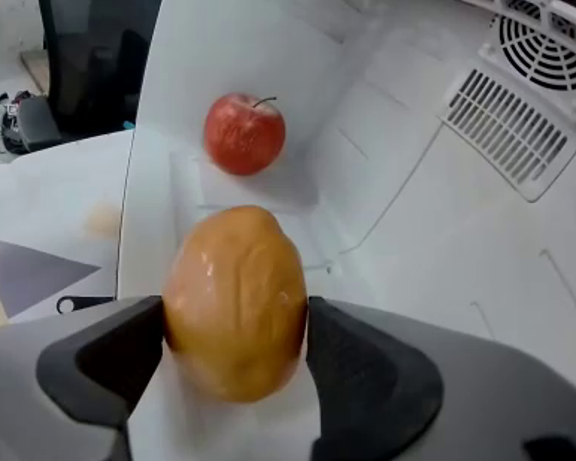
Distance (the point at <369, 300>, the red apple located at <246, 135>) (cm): 19
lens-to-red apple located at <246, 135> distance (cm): 18
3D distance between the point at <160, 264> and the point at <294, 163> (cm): 21
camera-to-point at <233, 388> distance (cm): 8
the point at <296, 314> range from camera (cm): 10
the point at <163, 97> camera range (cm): 18
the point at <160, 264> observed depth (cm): 14
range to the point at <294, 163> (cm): 28
